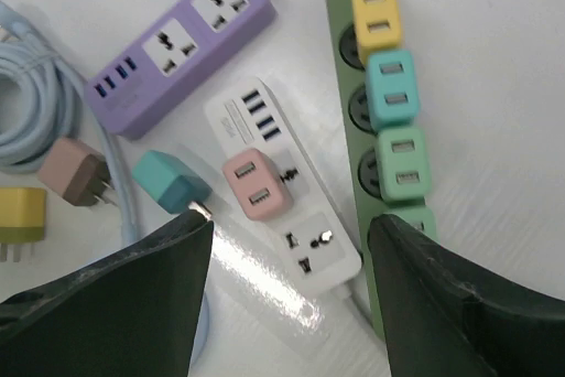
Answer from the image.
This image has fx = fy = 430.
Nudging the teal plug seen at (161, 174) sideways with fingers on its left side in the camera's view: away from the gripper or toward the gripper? toward the gripper
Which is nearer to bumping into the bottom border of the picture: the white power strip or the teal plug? the white power strip
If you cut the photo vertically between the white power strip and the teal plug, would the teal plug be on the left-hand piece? yes
